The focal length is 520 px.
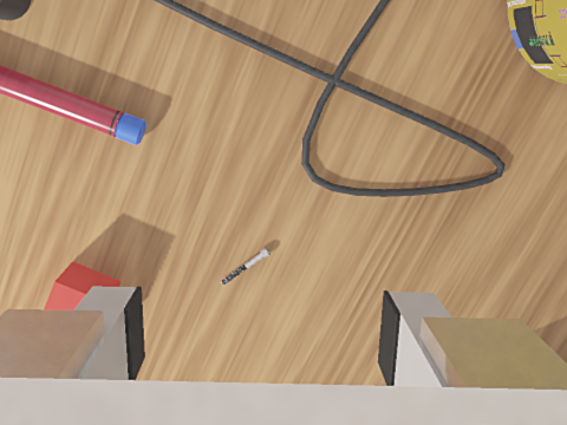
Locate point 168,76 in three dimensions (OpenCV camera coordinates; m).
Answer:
(-0.050, -0.059, 0.224)

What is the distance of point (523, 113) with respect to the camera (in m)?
0.24

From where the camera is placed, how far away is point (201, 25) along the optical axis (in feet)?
0.72

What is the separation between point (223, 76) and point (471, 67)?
0.11m

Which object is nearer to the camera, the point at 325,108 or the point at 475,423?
the point at 475,423

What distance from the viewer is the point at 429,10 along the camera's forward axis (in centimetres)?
22.3

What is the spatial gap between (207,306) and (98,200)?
2.90 inches

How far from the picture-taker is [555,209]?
0.825 ft

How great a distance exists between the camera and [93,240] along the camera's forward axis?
24.3cm

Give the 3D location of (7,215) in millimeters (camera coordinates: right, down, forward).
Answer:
(-130, 1, 237)

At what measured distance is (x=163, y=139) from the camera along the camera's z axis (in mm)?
231

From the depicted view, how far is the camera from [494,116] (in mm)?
237

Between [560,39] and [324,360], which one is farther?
[324,360]

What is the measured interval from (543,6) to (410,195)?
0.09 meters

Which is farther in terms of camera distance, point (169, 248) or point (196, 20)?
point (169, 248)

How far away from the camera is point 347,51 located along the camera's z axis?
0.730ft

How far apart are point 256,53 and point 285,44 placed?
13 mm
